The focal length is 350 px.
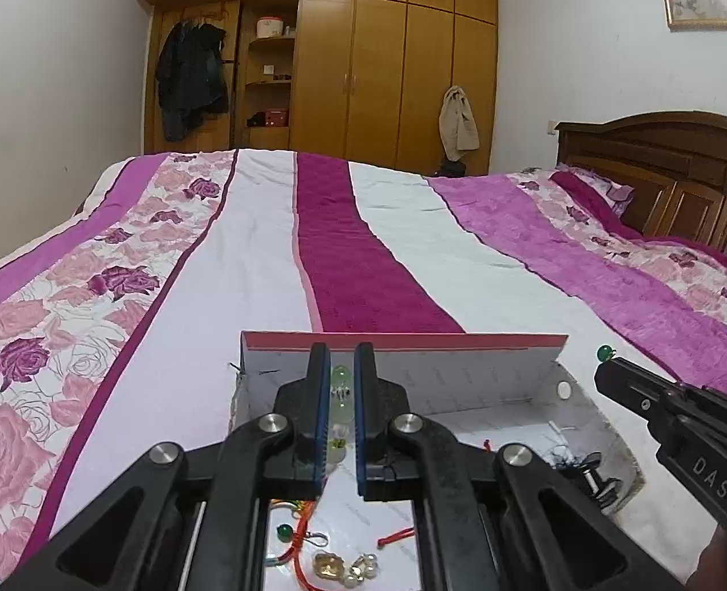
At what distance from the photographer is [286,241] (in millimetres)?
667

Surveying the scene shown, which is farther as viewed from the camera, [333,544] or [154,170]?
[154,170]

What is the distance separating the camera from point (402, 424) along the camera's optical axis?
0.079 m

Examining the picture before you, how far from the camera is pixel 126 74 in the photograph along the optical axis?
1.881 m

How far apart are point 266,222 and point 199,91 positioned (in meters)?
2.299

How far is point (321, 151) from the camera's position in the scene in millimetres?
2352

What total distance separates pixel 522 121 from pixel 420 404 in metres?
2.479

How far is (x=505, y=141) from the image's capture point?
2317mm

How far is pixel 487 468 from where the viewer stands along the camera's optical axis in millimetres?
71

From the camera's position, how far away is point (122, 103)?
77.16 inches

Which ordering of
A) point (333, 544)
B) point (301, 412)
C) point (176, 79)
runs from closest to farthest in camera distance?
point (301, 412) → point (333, 544) → point (176, 79)

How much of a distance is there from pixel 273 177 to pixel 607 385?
103.1cm

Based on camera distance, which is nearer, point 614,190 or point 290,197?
point 290,197

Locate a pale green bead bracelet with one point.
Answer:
(340,402)

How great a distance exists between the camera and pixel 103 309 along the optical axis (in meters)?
0.340

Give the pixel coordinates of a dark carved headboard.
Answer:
(689,179)

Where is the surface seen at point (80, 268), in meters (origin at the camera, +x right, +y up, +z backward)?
(-0.451, 0.034, -0.429)

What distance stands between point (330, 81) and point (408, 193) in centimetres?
161.7

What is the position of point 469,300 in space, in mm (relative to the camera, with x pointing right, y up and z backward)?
(160, -9, -513)
